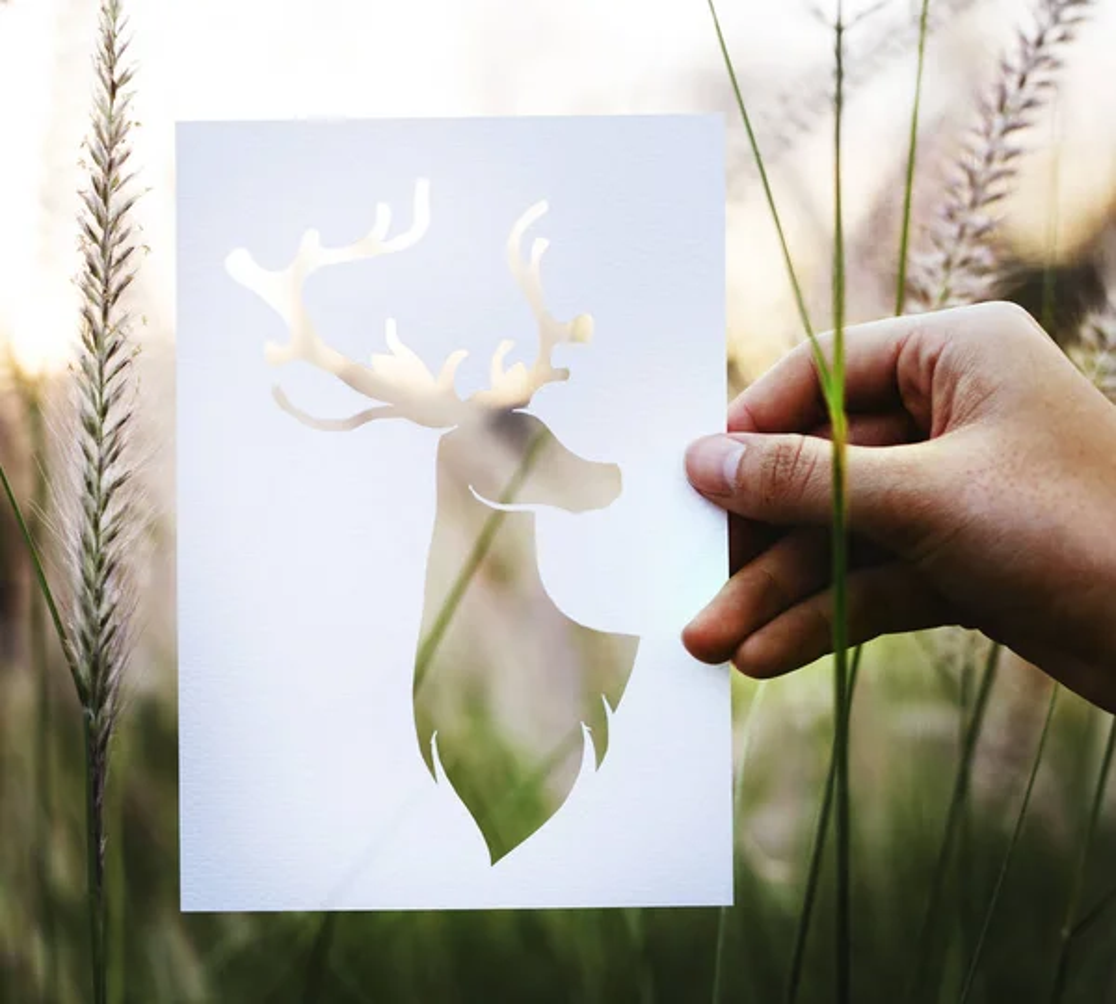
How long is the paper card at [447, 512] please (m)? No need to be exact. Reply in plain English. The length of the paper card at [447, 512] is about 0.20 meters.
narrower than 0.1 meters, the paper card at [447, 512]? No
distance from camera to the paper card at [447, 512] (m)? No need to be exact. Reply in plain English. The depth of the paper card at [447, 512] is 0.42 meters.
